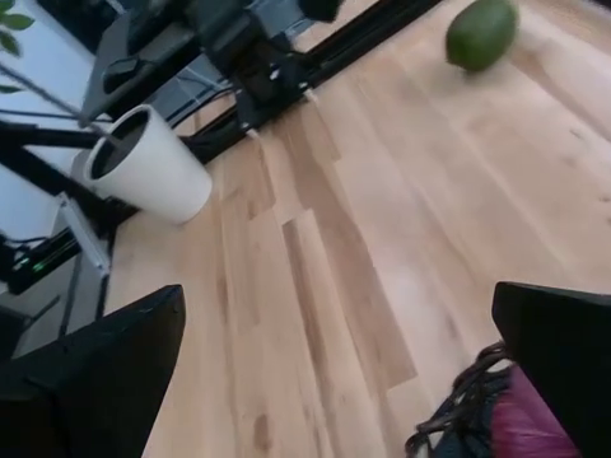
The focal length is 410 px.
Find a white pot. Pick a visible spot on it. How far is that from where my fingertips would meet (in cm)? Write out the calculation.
Where the fingertips would meet: at (343, 298), depth: about 10.9 cm
White pot: at (158, 178), depth: about 54.7 cm
Forward = object depth - fingertip depth = 54.7 - 10.9 = 43.8 cm
Right of the fingertips: about -20.5 cm
Down from the fingertips: about -8.5 cm
Total distance = sqrt(forward^2 + right^2 + down^2) = sqrt(43.8^2 + (-20.5)^2 + (-8.5)^2) = 49.1 cm
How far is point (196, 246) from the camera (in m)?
0.574
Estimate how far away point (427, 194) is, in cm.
40.9
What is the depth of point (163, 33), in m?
0.984
